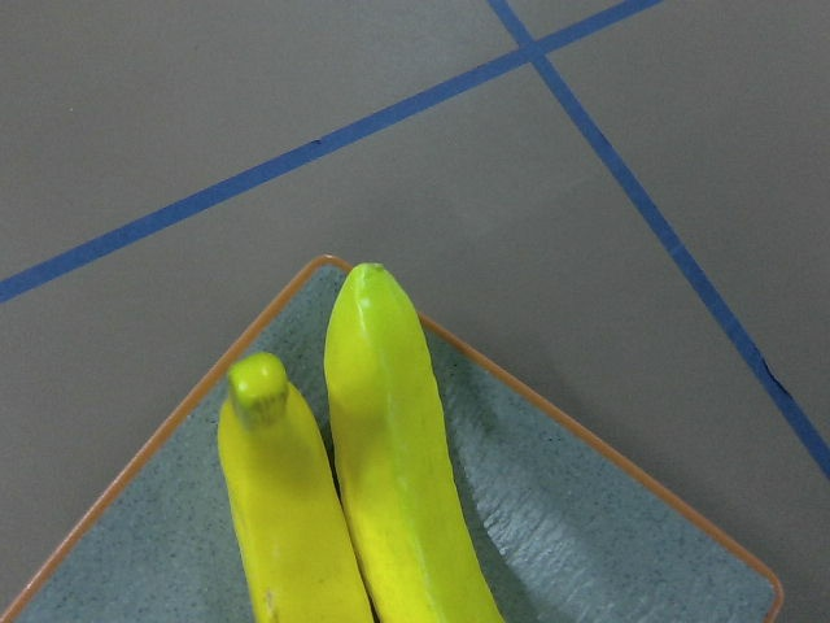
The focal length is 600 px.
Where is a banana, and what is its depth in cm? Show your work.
Location: (398, 493)
Edge pixels: (336, 469), (445, 439)
Size in the image = √((445 - 336)² + (469 - 439)²) = 113 px
Real size ≈ 3.8 cm
Depth = focal length × real size / size in the image = 600 × 3.8 / 113 = 20.2 cm
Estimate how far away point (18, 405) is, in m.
0.264
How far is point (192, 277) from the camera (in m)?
0.288
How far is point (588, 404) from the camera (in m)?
0.290
